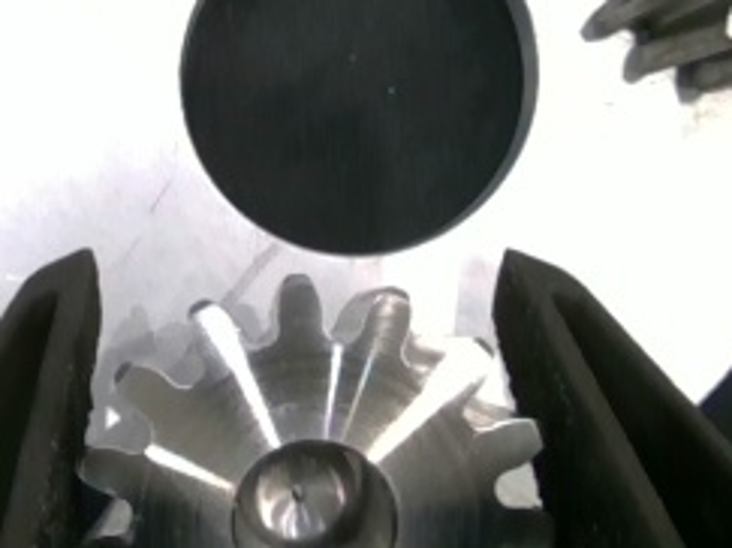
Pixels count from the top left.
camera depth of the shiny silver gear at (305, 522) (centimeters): 10
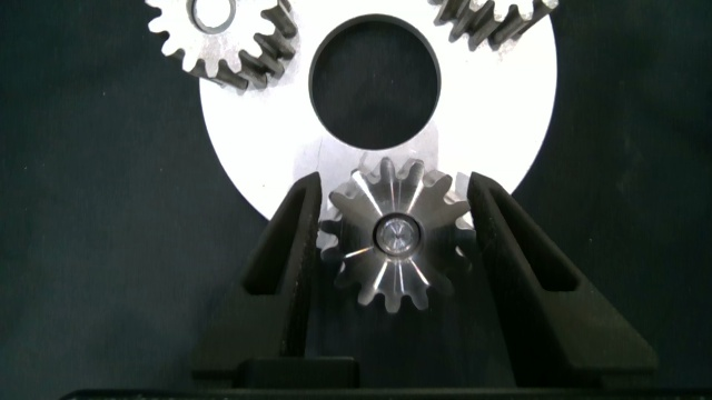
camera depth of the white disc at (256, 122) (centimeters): 14
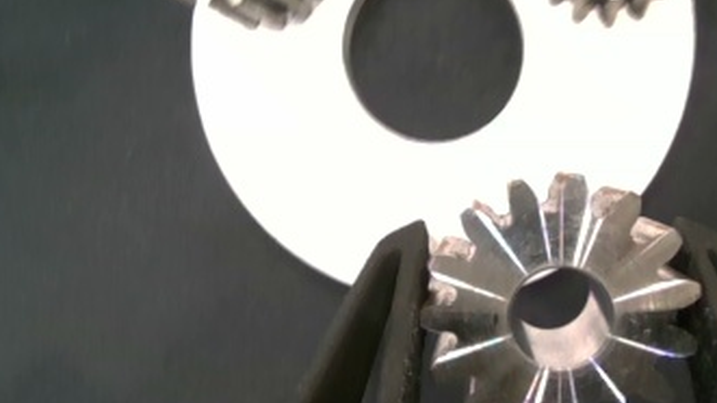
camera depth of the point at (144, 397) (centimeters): 23
